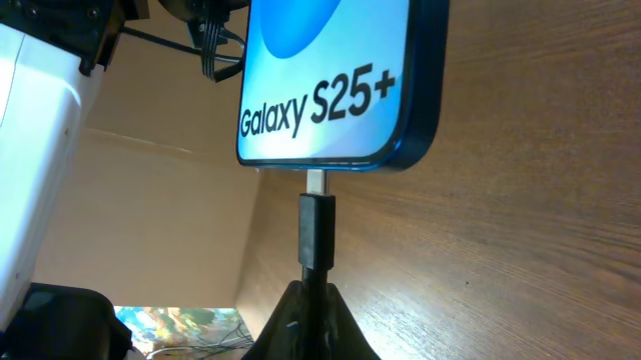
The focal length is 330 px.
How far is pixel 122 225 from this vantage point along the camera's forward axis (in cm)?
77.8

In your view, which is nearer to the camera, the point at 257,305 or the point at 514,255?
the point at 514,255

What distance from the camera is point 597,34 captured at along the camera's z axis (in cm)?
25.5

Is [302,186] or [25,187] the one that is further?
[302,186]

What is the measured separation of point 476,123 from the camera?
0.334 metres

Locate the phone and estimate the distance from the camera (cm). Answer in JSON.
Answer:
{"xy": [331, 90], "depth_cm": 7.3}

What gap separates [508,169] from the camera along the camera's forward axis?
29.7 cm

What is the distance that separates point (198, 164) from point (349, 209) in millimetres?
477

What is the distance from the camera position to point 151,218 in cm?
80.0

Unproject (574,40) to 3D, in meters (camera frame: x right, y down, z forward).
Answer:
(0.213, -0.115, 0.268)

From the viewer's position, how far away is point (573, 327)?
0.234m

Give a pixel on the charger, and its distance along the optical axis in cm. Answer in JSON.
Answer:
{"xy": [316, 231], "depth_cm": 8.3}

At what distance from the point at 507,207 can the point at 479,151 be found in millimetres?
64

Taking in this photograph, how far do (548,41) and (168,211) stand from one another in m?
0.808

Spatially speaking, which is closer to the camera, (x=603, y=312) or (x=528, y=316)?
(x=603, y=312)

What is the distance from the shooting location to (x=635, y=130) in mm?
224

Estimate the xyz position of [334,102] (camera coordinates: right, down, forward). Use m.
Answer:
(0.004, -0.017, 0.072)

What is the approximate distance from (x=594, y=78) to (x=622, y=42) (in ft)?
0.091

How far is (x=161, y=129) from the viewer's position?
77.1cm
